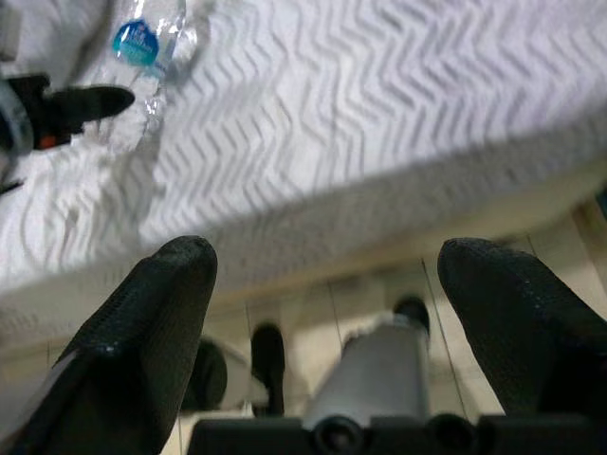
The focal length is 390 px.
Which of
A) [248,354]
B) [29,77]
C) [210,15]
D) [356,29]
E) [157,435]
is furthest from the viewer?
[248,354]

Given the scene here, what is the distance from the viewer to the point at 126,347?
60 millimetres

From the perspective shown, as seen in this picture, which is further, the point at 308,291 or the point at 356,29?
the point at 308,291

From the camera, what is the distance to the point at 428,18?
33.3 cm

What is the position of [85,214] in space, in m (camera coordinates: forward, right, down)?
(0.403, -0.228, -0.010)

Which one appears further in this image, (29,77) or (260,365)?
(260,365)

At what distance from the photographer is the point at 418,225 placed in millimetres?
445

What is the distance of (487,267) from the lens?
83mm

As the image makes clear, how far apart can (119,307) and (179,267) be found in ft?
0.054

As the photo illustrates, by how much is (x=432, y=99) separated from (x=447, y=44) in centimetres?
5.0

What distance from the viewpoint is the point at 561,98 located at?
0.981 feet

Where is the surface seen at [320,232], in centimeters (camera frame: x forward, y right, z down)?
(41.4, 1.8, 0.9)

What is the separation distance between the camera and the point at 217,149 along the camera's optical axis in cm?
37.1

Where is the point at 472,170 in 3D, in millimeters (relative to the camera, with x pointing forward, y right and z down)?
(351, 155, -49)

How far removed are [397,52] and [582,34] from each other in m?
0.138

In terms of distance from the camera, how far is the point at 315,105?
0.347 meters

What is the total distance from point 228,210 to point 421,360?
20.8 cm

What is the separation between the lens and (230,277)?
19.41 inches

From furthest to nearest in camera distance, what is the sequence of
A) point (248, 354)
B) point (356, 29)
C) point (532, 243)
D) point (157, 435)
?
point (248, 354)
point (532, 243)
point (356, 29)
point (157, 435)

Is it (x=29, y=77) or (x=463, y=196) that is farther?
(x=463, y=196)

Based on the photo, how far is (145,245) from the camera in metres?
0.377

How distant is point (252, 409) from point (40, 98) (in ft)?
2.001

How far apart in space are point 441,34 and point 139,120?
0.306m
